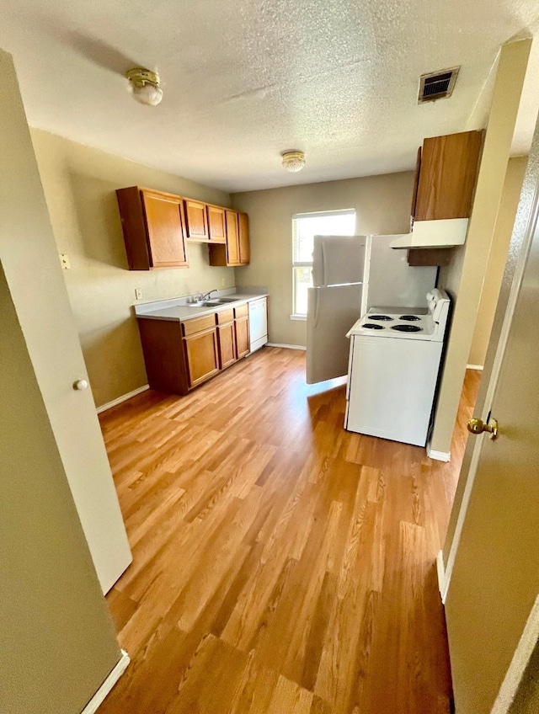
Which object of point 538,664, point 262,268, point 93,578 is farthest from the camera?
point 262,268

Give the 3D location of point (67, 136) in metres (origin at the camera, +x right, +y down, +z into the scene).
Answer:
(-1.65, -1.80, 2.29)

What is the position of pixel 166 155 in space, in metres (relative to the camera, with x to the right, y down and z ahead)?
(-1.00, -1.96, 2.73)

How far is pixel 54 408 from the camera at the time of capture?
103 centimetres

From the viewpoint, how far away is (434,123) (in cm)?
221

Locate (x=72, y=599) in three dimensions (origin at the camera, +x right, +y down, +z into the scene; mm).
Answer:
(-594, 730, 845)

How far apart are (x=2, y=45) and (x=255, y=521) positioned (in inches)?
104

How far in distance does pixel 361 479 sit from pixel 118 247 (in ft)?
10.0

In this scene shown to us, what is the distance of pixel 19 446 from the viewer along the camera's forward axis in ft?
2.30

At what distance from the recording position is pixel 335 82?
164 centimetres

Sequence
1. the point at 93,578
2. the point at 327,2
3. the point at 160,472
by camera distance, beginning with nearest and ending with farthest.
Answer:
the point at 93,578, the point at 327,2, the point at 160,472

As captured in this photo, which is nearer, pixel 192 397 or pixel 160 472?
pixel 160 472

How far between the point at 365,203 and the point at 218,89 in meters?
2.61

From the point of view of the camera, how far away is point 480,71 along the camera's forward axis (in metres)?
1.57

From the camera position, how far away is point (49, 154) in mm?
2230

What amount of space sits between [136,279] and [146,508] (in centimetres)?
235

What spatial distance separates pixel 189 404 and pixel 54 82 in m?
2.50

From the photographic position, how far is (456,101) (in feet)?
6.22

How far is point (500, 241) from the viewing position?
324 centimetres

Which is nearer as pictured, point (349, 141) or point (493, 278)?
point (349, 141)

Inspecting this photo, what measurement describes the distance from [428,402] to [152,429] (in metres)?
2.33

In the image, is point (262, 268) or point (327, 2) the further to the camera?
point (262, 268)

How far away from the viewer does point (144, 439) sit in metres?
2.43
